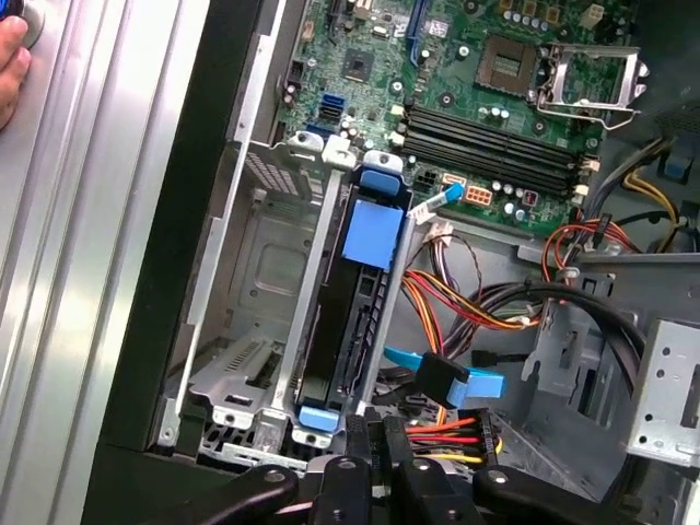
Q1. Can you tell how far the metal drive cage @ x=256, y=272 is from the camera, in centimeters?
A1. ~33.7 centimeters

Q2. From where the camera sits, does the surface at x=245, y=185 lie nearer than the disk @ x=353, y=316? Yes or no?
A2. no

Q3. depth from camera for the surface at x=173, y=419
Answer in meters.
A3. ~0.174 meters

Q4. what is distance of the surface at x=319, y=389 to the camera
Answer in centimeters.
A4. ~19.0 centimeters

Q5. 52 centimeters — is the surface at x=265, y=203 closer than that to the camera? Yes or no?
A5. yes

